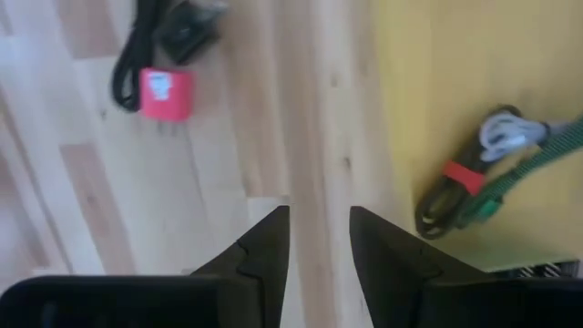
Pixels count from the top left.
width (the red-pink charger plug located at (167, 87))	41 millimeters.
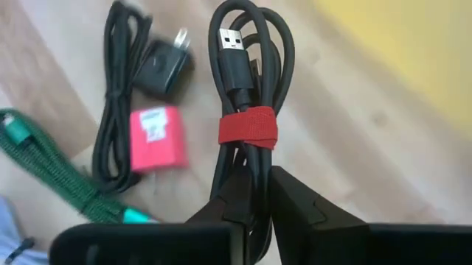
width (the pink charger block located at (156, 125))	34 millimeters.
